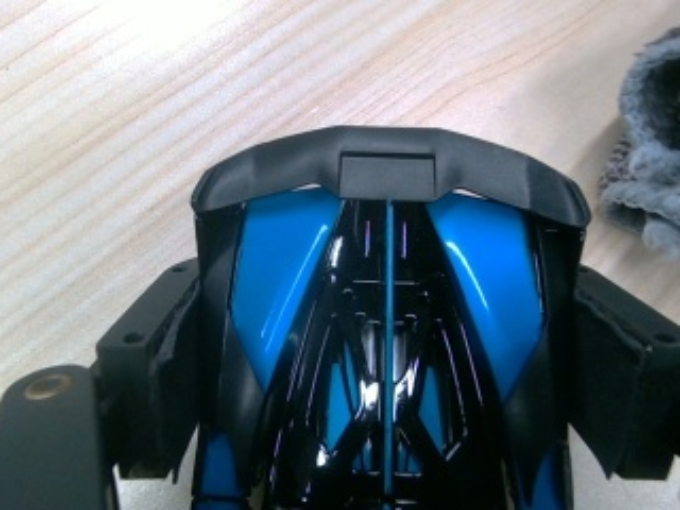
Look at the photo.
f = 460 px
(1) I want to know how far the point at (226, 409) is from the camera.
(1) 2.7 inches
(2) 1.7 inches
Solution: 1
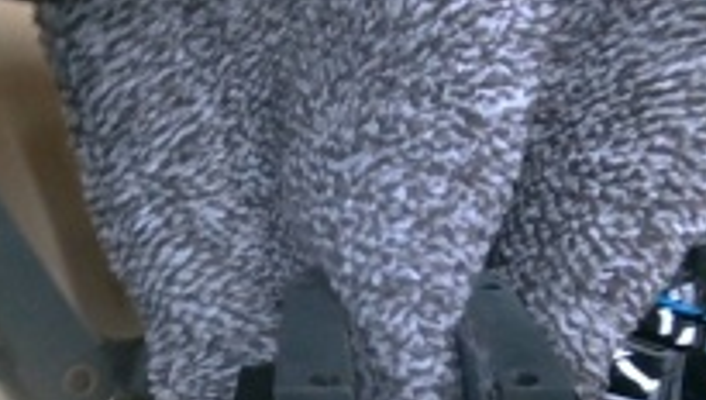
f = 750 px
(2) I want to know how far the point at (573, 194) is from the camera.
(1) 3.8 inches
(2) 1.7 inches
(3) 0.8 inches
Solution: 1
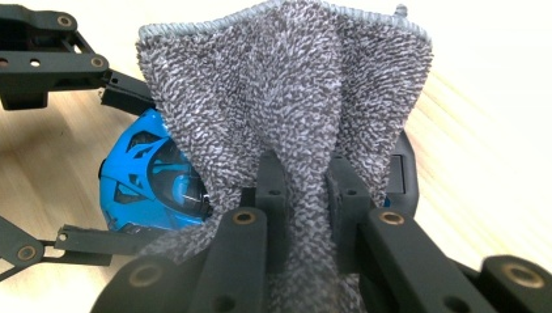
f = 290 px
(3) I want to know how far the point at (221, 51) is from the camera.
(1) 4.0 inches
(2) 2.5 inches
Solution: 1
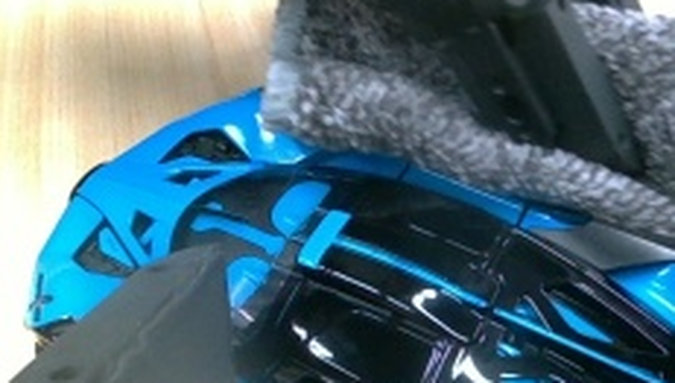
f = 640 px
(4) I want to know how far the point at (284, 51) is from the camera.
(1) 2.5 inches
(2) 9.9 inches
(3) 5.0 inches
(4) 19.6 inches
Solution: 3
